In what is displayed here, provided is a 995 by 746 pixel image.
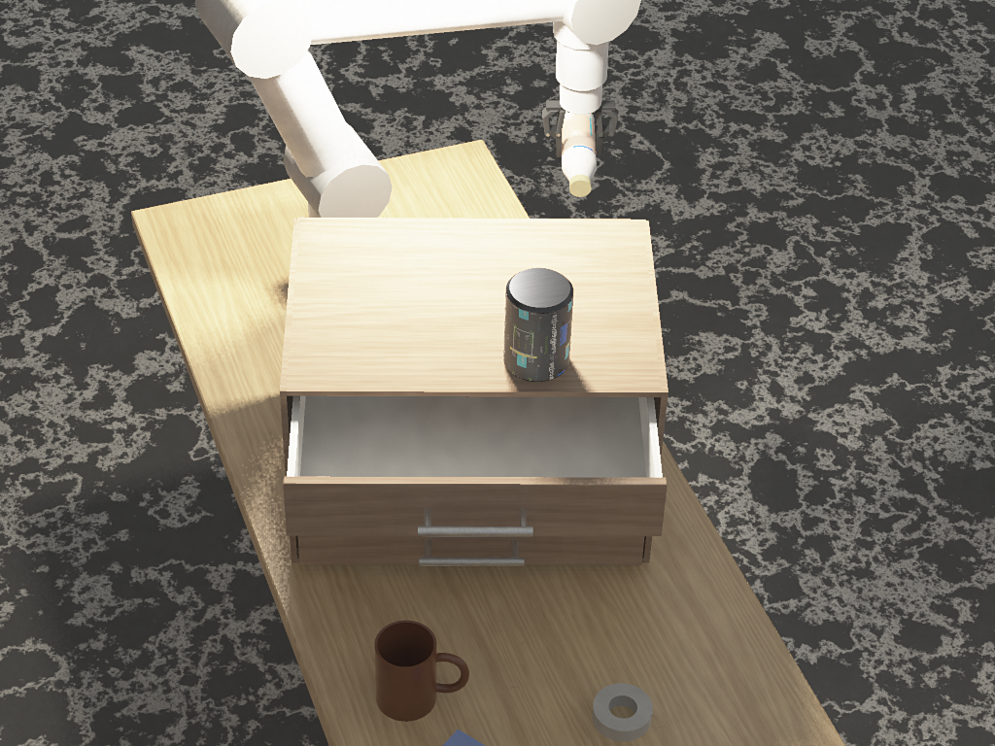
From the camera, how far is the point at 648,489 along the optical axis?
2.175 meters

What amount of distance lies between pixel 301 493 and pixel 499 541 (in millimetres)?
324

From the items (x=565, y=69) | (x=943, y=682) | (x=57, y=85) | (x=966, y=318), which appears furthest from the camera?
(x=57, y=85)

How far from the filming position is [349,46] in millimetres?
4372

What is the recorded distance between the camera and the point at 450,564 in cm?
238.0

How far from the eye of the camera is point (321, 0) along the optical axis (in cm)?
246.1

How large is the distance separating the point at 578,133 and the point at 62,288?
1303mm

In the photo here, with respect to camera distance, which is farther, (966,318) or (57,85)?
(57,85)

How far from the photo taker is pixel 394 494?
217.3 centimetres

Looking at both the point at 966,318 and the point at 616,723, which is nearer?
the point at 616,723

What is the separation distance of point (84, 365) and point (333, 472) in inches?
57.53

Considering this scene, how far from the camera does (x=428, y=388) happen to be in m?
2.257

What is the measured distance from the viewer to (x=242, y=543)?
333.3 centimetres

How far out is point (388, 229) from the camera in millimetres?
2455

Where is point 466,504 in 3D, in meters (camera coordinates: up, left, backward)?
(-0.141, 0.033, -2.186)

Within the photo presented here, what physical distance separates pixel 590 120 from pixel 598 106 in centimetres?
10.7

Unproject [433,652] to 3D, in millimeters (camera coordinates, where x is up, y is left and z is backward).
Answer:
(-305, 69, -2230)
